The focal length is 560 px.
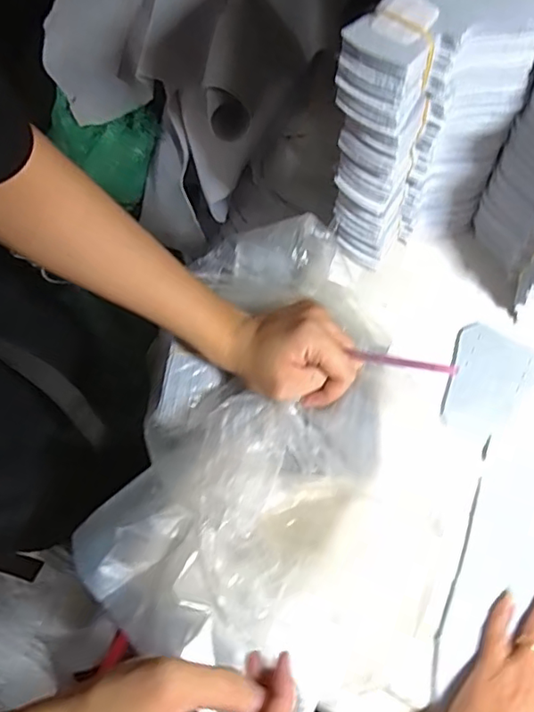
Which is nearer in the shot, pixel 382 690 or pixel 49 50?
pixel 382 690

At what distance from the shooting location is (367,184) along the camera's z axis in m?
0.477

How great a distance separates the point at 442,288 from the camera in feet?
1.896

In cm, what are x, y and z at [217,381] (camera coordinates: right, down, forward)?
(-4.3, 2.2, 51.7)

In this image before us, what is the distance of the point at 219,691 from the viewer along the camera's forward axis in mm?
319

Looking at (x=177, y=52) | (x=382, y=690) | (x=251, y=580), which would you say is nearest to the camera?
(x=251, y=580)

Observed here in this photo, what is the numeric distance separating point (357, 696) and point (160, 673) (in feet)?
0.783

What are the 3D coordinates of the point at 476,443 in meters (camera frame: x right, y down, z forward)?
(0.201, 0.082, 0.518)

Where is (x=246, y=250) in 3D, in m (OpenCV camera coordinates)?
(-0.019, -0.107, 0.556)

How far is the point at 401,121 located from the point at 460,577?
392 mm

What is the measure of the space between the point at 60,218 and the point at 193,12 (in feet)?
2.023

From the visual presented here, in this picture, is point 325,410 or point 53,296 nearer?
point 325,410

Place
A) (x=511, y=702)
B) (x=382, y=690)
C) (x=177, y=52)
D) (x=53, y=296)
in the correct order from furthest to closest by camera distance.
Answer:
(x=177, y=52)
(x=53, y=296)
(x=382, y=690)
(x=511, y=702)

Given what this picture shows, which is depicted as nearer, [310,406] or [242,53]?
[310,406]

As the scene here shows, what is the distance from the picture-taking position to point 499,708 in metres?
0.429

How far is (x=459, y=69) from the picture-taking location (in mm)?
376

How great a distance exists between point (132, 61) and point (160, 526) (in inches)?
29.97

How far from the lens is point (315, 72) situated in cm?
76.0

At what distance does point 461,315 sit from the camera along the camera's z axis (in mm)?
568

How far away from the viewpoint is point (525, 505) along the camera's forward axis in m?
0.508

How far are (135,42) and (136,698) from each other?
3.018ft

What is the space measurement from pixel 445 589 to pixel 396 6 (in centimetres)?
47.1

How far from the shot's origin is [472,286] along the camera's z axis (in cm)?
57.6
